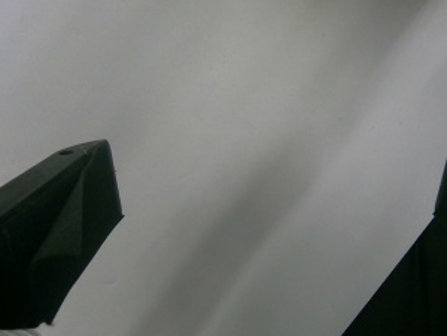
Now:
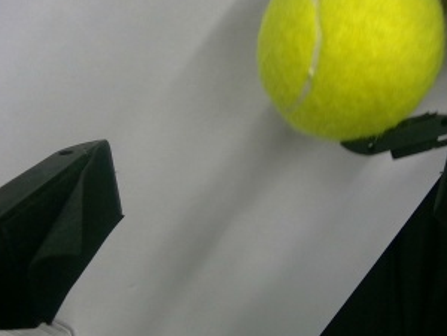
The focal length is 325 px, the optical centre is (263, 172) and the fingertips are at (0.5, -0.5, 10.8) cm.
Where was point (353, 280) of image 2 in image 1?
[376, 278]
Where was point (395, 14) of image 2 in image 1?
out of view
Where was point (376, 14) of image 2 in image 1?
out of view
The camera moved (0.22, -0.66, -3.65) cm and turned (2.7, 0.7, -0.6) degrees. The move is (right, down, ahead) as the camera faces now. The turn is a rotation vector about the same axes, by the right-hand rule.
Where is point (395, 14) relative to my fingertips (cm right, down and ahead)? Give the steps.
In image 1: out of view, so can't triangulate
Depth by eye ~ 9.5 cm
Right of the camera = (x - centre x) * depth / focal length = (395 - 263) * 9.5 / 325 = 3.9 cm
Down from the camera = (y - centre y) * depth / focal length = (14 - 172) * 9.5 / 325 = -4.6 cm
Offset = (right, down, depth) - fingertips = (3.9, -4.6, 9.5) - (0.5, -0.5, 10.8) = (3.4, -4.1, -1.3) cm
Between the fingers? no
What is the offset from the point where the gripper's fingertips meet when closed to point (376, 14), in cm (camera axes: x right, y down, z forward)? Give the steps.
In image 1: out of view, so can't triangulate
Depth by eye ~ 9.4 cm
Right of the camera = (x - centre x) * depth / focal length = (376 - 263) * 9.4 / 325 = 3.3 cm
Down from the camera = (y - centre y) * depth / focal length = (14 - 172) * 9.4 / 325 = -4.6 cm
Offset = (right, down, depth) - fingertips = (3.3, -4.6, 9.4) - (0.5, -0.5, 10.8) = (2.8, -4.1, -1.4) cm
Between the fingers? no
